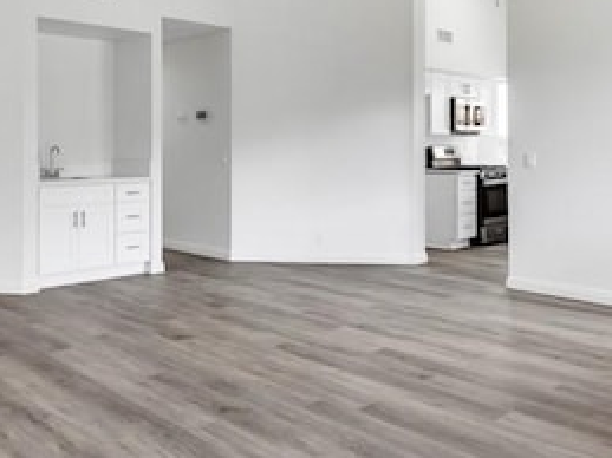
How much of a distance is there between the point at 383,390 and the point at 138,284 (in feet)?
8.88

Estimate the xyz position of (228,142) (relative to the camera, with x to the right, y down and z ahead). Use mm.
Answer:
(-799, -871, 6817)

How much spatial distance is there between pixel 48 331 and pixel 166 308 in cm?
97

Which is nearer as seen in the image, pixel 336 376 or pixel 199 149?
pixel 336 376

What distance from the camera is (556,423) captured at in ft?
10.7

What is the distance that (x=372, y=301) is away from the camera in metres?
5.39

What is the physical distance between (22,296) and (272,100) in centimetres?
315

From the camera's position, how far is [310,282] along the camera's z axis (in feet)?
19.6

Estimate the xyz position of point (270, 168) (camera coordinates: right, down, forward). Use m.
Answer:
(-0.38, -0.60, 6.80)

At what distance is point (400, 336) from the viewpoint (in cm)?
448

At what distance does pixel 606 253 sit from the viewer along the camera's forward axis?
563cm

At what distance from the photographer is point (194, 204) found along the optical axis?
23.7ft

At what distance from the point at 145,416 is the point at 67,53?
14.5 feet

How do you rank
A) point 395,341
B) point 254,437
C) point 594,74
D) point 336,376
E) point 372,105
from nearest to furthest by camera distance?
point 254,437 < point 336,376 < point 395,341 < point 594,74 < point 372,105

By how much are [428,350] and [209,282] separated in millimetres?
2174

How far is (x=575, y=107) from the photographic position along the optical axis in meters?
5.61

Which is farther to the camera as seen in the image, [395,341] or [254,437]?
[395,341]

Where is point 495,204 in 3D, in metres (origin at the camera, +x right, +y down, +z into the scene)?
(2.16, -0.35, 8.97)

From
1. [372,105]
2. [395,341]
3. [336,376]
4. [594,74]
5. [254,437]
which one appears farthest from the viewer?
[372,105]

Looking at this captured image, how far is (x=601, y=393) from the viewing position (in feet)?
12.2

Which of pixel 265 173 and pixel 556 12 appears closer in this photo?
pixel 556 12

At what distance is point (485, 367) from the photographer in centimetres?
399

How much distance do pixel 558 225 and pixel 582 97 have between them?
3.18 ft
